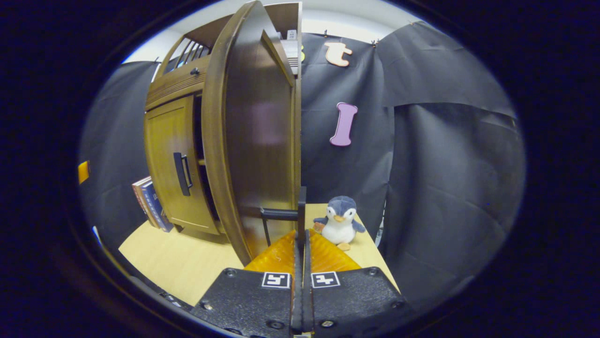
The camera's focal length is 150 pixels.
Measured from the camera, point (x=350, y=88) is 75.7 centimeters away.
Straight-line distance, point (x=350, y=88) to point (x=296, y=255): 98.4 centimeters.
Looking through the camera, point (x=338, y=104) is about 78.7 centimeters away.
